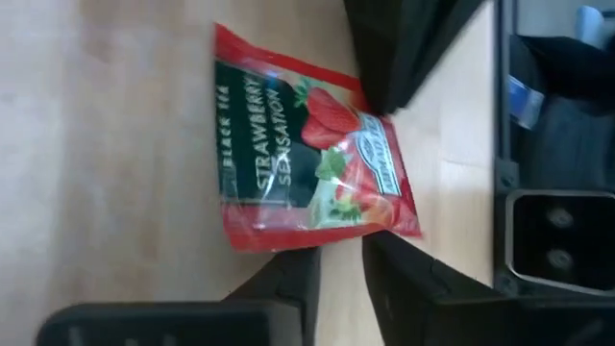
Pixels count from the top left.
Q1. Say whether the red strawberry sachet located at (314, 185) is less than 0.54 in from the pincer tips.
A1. No.

